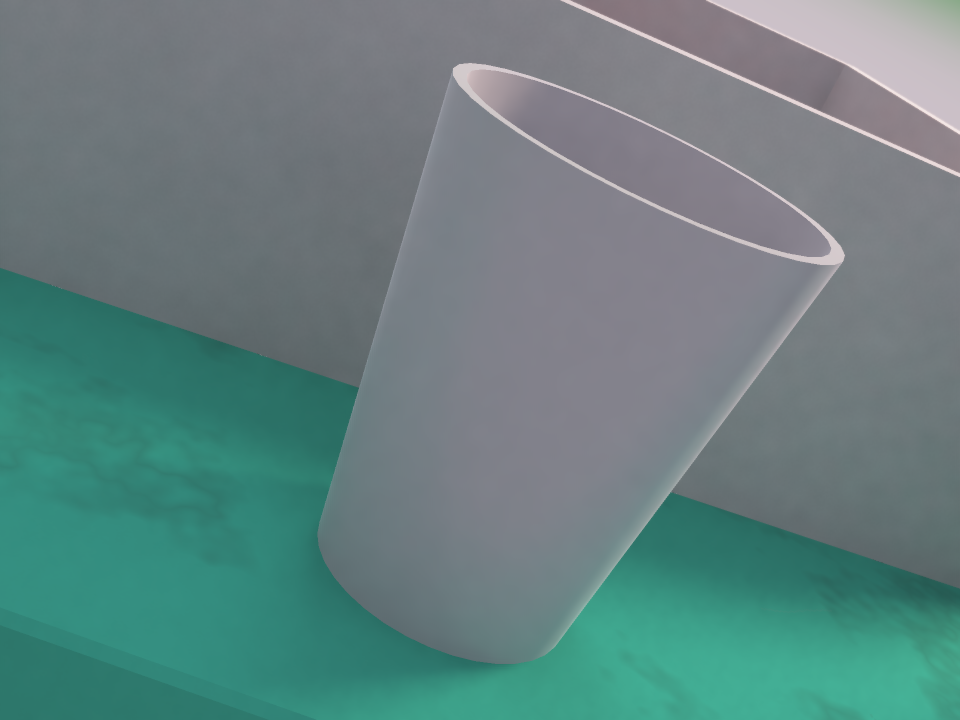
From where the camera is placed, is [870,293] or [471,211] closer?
[471,211]

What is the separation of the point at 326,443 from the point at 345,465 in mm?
56

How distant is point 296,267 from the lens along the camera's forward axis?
366mm

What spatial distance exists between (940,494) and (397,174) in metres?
0.203

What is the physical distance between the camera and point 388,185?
0.360 metres

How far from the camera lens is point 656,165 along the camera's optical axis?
31.5 cm

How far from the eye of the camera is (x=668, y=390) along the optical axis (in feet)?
0.835

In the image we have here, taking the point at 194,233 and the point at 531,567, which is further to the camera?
the point at 194,233

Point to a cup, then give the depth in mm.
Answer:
[550, 360], 250 mm

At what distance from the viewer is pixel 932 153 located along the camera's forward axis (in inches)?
22.43

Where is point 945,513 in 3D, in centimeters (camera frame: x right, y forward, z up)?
(14.8, 43.1, -4.9)

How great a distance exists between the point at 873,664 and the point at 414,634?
149mm

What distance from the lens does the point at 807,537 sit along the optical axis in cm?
42.8

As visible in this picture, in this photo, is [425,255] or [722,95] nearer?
[425,255]

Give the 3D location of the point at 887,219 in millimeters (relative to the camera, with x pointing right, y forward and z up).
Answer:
(116, 384, 40)

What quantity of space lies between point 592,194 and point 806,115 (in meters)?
0.153

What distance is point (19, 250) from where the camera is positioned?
35.4 centimetres

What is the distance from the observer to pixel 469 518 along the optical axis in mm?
268
